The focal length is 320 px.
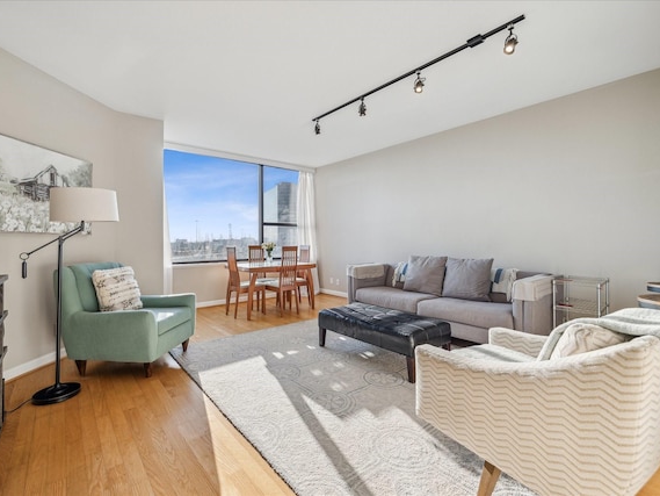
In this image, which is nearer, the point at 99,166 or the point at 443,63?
the point at 443,63

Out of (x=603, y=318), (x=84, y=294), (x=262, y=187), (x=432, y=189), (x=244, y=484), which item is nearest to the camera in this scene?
(x=603, y=318)

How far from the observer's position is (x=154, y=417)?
1923 mm

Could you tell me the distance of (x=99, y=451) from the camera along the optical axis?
1.61m

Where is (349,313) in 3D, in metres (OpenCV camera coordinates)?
(0.18, 0.61, 2.99)

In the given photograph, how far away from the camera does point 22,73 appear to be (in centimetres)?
246

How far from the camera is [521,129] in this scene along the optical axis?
12.2 ft

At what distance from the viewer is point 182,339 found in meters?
2.84

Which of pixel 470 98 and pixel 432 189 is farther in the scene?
pixel 432 189

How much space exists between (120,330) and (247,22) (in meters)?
2.41

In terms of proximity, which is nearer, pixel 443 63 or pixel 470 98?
pixel 443 63

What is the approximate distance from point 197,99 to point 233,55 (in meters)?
0.97

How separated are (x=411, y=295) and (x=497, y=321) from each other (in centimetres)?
101

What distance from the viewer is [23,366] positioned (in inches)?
98.7

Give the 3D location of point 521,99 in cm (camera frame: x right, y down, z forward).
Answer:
(202, -158, 343)

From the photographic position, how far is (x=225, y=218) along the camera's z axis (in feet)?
17.9

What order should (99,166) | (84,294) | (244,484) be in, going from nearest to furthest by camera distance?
(244,484) → (84,294) → (99,166)

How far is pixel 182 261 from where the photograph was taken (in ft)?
16.3

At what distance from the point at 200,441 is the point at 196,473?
25 centimetres

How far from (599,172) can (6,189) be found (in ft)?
17.1

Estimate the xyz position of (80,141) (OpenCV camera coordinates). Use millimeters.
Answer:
(-2476, -1057, 3024)

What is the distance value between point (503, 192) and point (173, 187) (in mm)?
4665

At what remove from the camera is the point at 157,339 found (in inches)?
96.0
